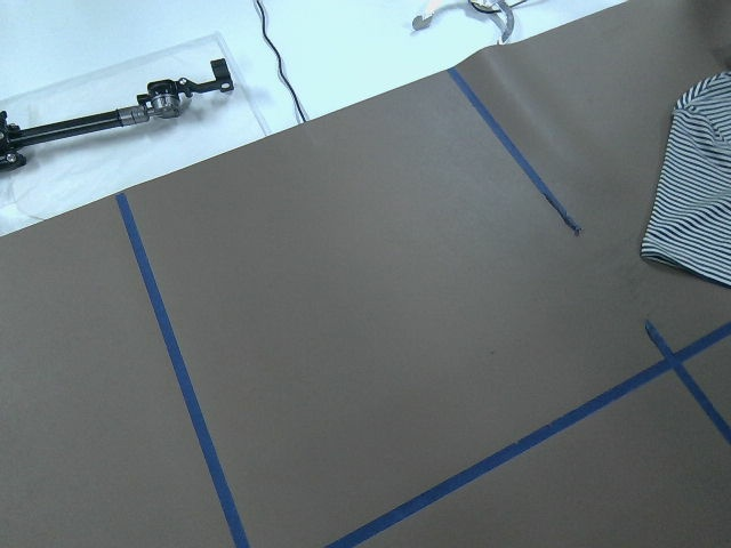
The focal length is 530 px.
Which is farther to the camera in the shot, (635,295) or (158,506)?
(635,295)

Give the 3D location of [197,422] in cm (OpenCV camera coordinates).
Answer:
(-14.5, 12.5, 45.5)

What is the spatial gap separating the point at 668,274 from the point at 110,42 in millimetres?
812

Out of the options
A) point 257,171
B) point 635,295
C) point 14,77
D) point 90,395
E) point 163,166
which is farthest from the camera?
point 14,77

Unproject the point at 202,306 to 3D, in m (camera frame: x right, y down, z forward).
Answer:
(-0.154, 0.028, 0.502)

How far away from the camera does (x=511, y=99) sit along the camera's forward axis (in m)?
0.614

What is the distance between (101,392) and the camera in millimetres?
466

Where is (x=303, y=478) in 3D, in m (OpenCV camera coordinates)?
(-0.052, 0.166, 0.436)

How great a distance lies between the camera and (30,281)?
51.1cm

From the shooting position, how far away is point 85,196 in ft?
2.224

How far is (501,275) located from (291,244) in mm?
209

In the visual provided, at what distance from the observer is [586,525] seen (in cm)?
42.2

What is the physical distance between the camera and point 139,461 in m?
0.441

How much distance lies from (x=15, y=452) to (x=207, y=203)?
280 mm

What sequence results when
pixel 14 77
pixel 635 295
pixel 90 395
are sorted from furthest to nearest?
pixel 14 77 > pixel 635 295 > pixel 90 395

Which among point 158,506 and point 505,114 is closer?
point 158,506

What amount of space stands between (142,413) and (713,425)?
493 millimetres

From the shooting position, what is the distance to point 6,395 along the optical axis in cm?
46.4

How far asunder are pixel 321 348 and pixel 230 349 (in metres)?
0.083

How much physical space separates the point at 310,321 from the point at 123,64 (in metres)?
0.541

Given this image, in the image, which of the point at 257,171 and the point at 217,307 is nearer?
the point at 217,307

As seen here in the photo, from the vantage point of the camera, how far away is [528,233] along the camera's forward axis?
53.8 cm

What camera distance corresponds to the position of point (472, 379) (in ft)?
1.552
